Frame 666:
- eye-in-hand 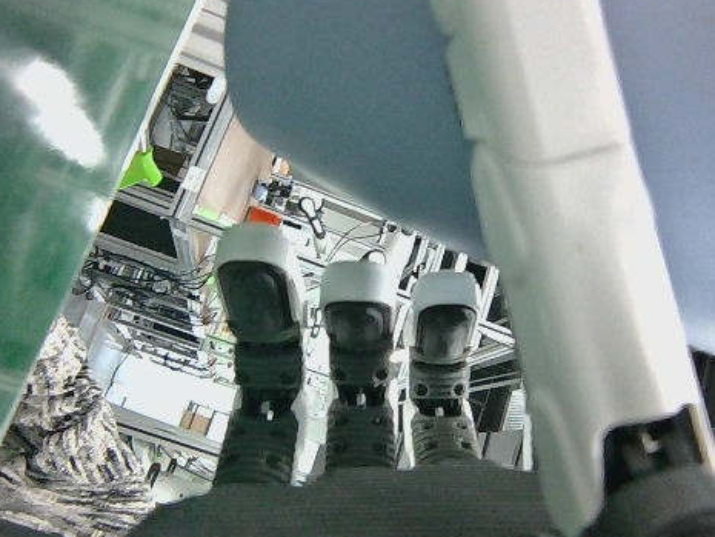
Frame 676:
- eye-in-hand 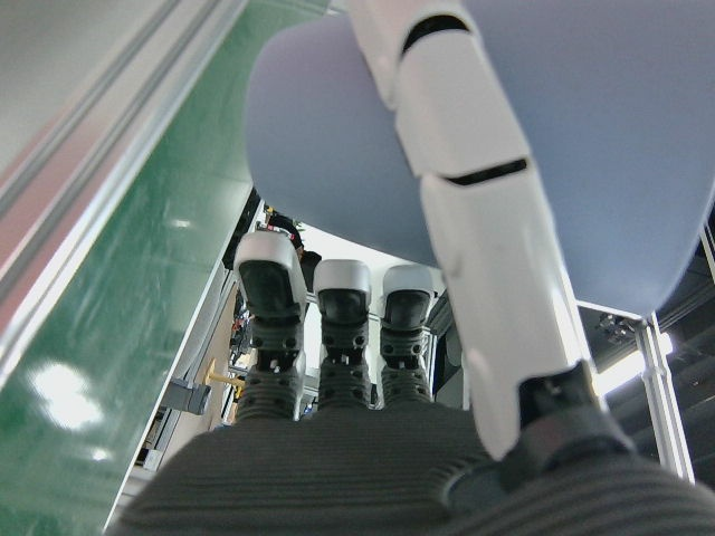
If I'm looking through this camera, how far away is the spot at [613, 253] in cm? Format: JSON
{"answer_cm": 10.0}
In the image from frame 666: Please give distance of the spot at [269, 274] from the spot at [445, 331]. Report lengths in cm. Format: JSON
{"answer_cm": 5.3}
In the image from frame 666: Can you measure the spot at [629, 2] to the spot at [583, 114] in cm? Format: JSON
{"answer_cm": 2.4}
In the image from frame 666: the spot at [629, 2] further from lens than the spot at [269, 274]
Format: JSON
{"answer": false}
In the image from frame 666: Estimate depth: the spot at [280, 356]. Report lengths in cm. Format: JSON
{"answer_cm": 19.2}
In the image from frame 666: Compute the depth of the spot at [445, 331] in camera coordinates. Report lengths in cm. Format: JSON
{"answer_cm": 19.7}
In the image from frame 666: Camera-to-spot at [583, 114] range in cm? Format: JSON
{"answer_cm": 7.0}
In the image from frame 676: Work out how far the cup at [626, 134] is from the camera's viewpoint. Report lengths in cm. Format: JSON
{"answer_cm": 9.0}
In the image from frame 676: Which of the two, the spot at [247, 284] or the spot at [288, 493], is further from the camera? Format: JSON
{"answer": "spot at [247, 284]"}
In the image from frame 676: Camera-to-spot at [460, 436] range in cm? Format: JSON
{"answer_cm": 9.5}
